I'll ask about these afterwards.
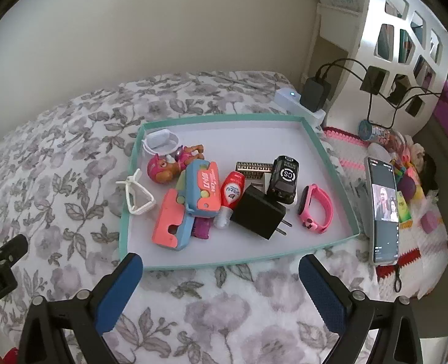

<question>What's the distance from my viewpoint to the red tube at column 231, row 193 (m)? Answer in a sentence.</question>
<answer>It's roughly 0.225 m from the lens.</answer>
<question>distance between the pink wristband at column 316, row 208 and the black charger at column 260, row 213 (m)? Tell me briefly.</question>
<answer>~0.098 m</answer>
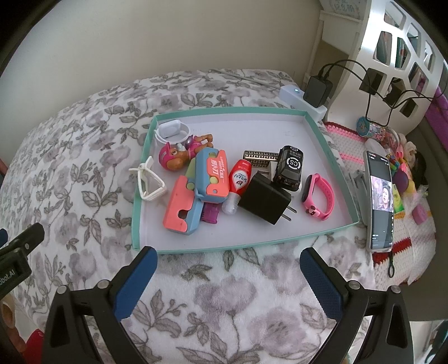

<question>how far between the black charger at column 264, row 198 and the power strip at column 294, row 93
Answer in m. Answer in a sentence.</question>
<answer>I'd say 0.288 m.</answer>
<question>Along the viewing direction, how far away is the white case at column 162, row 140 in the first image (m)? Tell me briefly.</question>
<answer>0.284 m from the camera.</answer>
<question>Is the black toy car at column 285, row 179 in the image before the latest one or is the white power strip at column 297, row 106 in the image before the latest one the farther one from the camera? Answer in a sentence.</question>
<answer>I think the white power strip.</answer>
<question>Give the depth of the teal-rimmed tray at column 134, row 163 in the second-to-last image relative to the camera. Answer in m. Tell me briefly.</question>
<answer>Approximately 0.250 m.</answer>
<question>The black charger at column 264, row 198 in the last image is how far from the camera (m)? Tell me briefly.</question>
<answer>Estimated at 0.188 m.</answer>
